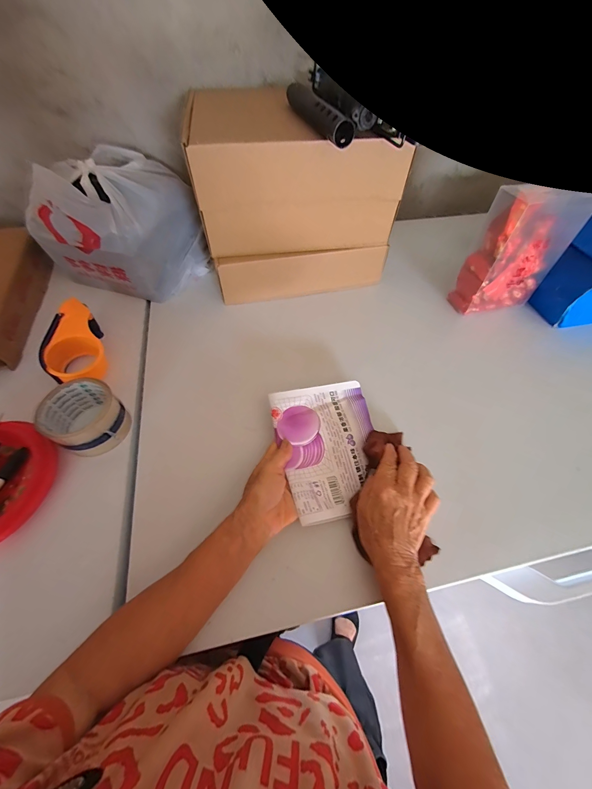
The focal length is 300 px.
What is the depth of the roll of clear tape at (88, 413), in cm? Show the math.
Edge pixels: (34, 417), (131, 417)
Physical size across the line of sight ~ 13.2 cm
Apparent size = 131 - 34 = 97 px
Distance = focal length * physical size / apparent size = 300 * 13.2 / 97 = 40.8 cm
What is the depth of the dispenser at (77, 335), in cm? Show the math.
Edge pixels: (73, 297), (73, 380)
Physical size across the line of sight ~ 13.0 cm
Apparent size = 380 - 297 = 83 px
Distance = focal length * physical size / apparent size = 300 * 13.0 / 83 = 47.0 cm
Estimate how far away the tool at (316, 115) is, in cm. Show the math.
Edge pixels: (286, 89), (352, 141)
Physical size across the line of sight ~ 11.7 cm
Apparent size = sqrt((352 - 286)**2 + (141 - 89)**2) = 84 px
Distance = focal length * physical size / apparent size = 300 * 11.7 / 84 = 41.8 cm
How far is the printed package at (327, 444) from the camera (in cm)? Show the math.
Edge pixels: (311, 387), (343, 518)
Physical size across the line of sight ~ 18.0 cm
Apparent size = sqrt((343 - 311)**2 + (518 - 387)**2) = 135 px
Distance = focal length * physical size / apparent size = 300 * 18.0 / 135 = 40.0 cm
